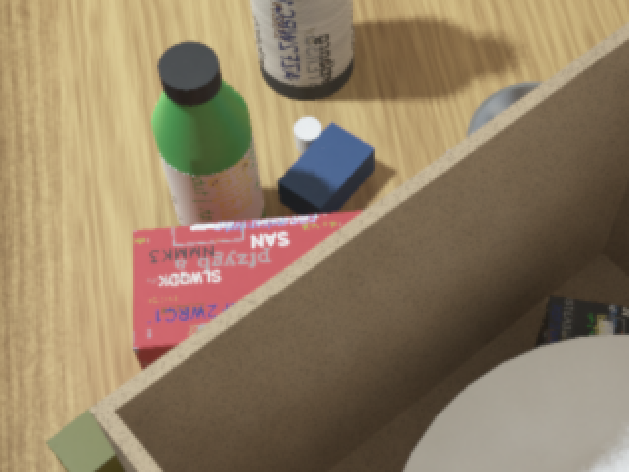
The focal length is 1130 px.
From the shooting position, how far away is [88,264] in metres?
0.663

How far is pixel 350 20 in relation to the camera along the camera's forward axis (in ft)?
2.237

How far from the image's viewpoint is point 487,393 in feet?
1.678

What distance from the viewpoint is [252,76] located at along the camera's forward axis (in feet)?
2.392

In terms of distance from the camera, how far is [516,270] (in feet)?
1.850

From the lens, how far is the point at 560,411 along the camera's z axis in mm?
519
